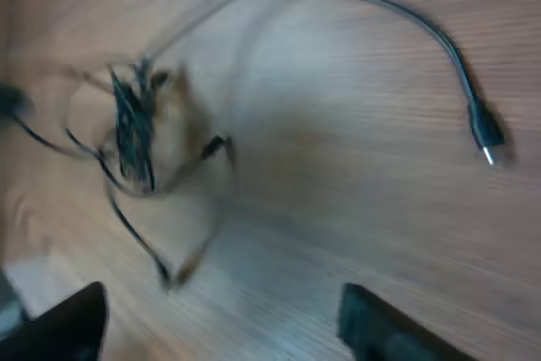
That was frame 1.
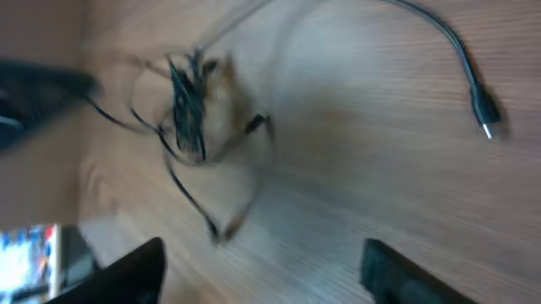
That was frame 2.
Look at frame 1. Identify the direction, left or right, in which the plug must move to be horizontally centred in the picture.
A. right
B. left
B
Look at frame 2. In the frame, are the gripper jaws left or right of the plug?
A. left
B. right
A
